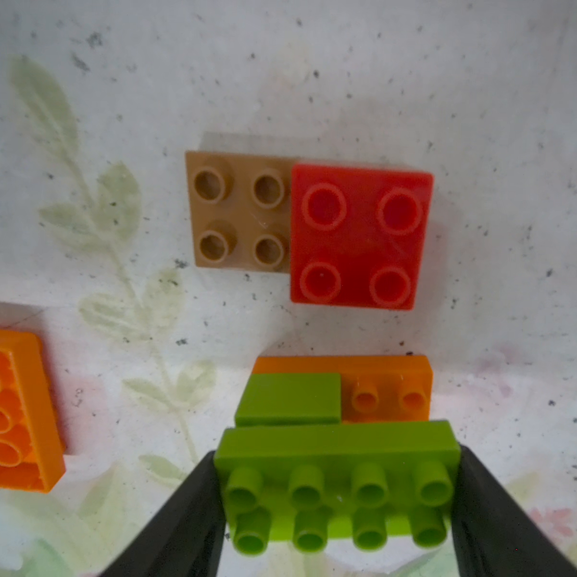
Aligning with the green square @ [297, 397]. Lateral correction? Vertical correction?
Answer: 0.5 in left, 0.5 in up
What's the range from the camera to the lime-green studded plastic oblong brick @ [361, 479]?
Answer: 3.2 in
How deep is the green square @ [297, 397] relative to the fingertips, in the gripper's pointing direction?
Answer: 0.5 in
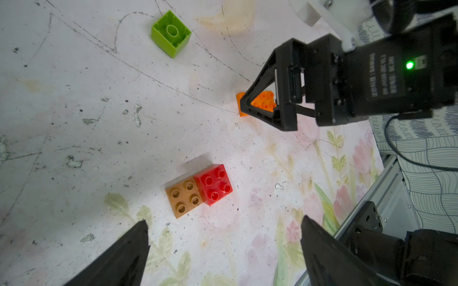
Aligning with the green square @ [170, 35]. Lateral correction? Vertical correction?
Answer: 2.4 in left, 4.1 in up
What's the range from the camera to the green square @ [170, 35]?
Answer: 7.0 in
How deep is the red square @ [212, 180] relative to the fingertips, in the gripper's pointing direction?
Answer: 2.8 in
